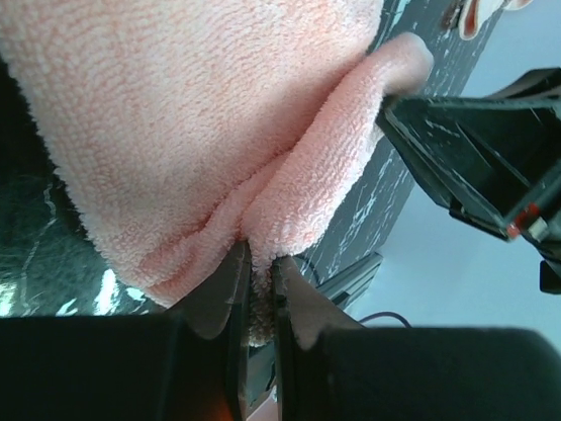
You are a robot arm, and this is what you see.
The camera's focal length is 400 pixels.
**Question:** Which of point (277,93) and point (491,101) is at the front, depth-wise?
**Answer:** point (277,93)

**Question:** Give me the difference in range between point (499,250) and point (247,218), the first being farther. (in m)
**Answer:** about 0.532 metres

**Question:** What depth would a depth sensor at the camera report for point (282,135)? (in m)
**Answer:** about 0.169 metres

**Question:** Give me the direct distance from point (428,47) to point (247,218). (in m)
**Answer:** about 0.298 metres

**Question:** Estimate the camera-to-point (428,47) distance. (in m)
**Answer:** about 0.354 metres

